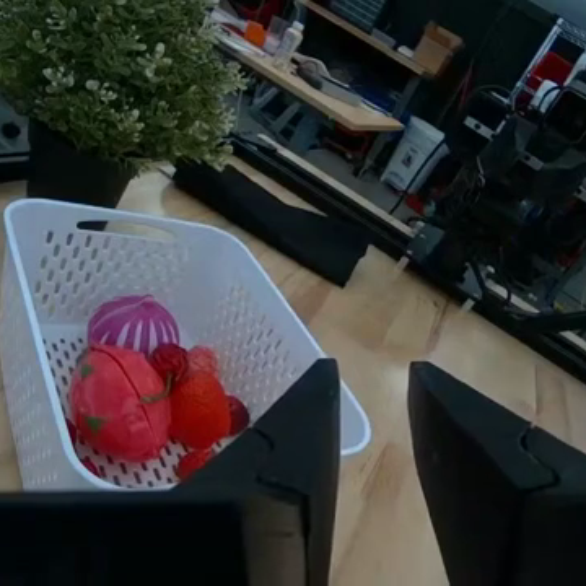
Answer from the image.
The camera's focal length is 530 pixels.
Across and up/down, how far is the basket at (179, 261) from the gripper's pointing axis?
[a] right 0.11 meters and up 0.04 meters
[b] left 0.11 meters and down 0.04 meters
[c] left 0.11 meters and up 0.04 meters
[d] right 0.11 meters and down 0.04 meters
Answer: b
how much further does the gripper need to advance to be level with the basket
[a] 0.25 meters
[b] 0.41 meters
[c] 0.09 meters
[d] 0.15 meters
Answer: a
